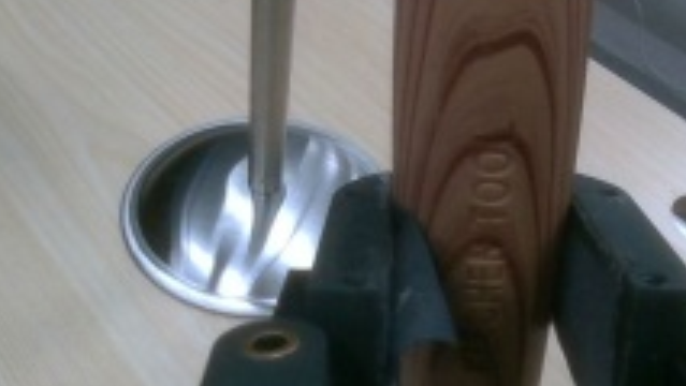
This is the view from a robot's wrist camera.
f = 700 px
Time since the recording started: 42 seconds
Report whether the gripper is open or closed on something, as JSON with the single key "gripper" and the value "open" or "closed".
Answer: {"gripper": "closed"}
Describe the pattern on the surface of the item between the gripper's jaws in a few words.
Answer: Dark, arched wood grain
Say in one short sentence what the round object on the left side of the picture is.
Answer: It is a shiny metal bowl or dish.
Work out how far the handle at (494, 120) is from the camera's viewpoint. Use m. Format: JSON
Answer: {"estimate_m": 0.086}
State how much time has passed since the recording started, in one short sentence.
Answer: 42 seconds have passed since the recording started.
